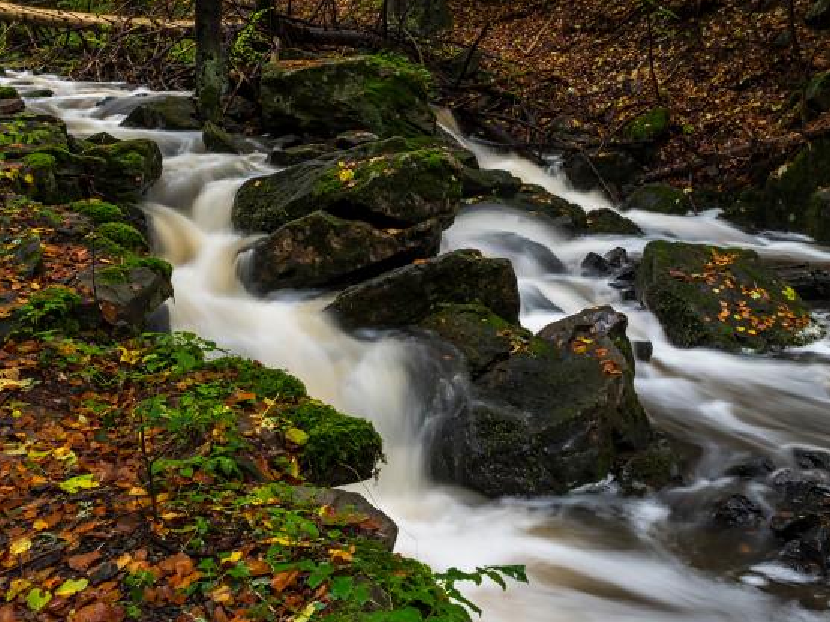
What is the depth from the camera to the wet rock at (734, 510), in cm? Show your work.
Opposite edges: (711, 511), (764, 511)
True size across the view ~ 36.5 cm
Size in the image = 764 - 711 = 53 px
Focal length ~ 760 px
Depth = focal length * true size / size in the image = 760 * 36.5 / 53 = 523.4 cm
